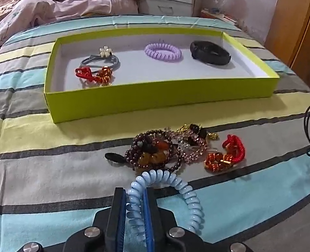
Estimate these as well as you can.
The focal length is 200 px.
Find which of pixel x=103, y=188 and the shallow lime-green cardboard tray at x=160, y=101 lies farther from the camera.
the shallow lime-green cardboard tray at x=160, y=101
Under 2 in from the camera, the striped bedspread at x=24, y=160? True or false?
false
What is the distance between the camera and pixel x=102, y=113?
approx. 7.1 in
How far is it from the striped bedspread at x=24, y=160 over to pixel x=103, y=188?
approx. 2.9 in
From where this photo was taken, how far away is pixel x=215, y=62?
approx. 10.9 in
